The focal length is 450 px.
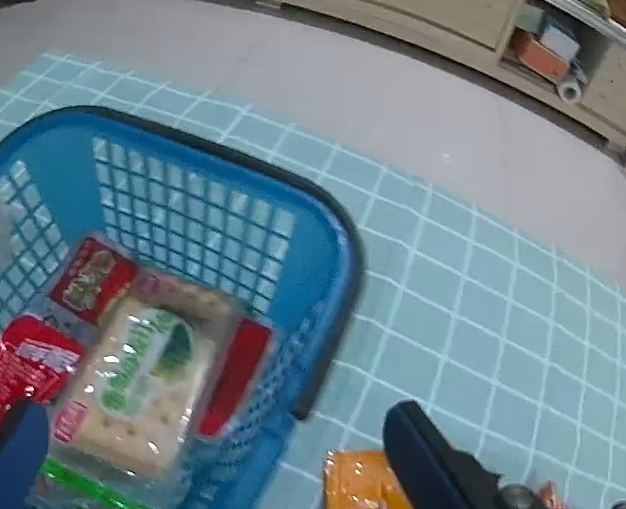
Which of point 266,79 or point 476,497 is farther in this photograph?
point 266,79

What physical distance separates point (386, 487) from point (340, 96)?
1.063 metres

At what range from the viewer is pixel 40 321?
21.4cm

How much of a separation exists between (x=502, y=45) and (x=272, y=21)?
73.7 centimetres

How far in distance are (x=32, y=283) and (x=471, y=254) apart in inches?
12.86

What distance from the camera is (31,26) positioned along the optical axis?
1.193 meters

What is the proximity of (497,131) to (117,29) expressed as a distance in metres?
1.192

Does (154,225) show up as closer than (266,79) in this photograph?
Yes

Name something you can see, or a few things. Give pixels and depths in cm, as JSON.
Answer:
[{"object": "green-labelled cracker pack", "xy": [141, 391], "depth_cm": 16.5}]

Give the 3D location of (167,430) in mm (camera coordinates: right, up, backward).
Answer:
(-55, -69, -160)

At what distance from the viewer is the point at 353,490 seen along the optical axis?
24.0 cm

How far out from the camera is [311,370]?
0.154 m

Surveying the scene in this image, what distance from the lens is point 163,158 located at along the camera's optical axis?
19.9 cm

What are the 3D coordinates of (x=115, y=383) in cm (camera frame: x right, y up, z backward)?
(-7.8, -5.2, -16.3)

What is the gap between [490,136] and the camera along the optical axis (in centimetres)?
118.9

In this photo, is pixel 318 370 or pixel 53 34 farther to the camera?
pixel 53 34

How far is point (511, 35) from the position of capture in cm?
125.6

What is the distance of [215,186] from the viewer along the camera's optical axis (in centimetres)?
20.7
